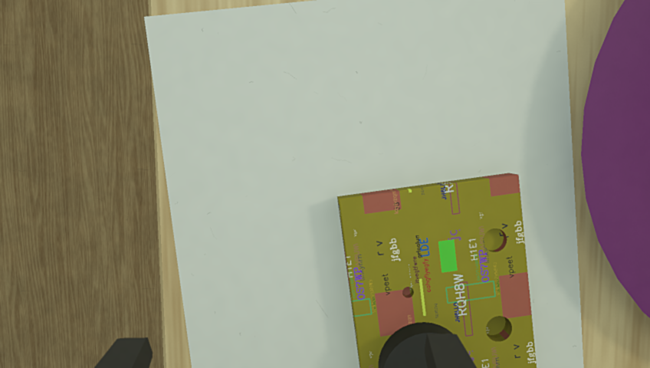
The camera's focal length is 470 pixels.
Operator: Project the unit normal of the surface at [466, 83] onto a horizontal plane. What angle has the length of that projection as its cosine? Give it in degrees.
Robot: 90 deg
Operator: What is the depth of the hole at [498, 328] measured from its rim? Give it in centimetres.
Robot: 1 cm
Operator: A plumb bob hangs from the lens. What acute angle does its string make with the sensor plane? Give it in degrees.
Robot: 84 deg
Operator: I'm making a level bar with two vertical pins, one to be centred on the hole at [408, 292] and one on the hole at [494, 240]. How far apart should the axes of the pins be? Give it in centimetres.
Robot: 5 cm
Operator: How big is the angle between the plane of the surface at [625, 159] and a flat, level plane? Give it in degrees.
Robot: 14 deg
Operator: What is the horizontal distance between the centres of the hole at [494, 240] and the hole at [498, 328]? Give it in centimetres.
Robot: 5 cm
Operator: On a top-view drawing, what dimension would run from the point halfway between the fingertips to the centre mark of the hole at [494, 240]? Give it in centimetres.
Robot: 10 cm
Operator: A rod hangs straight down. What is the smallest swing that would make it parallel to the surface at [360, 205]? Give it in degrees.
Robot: 90 deg
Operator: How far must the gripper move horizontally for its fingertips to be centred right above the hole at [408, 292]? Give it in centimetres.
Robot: 7 cm
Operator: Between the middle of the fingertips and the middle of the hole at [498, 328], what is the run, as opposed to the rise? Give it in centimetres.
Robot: 12 cm
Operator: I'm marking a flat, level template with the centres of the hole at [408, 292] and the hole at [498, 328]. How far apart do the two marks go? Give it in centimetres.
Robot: 5 cm
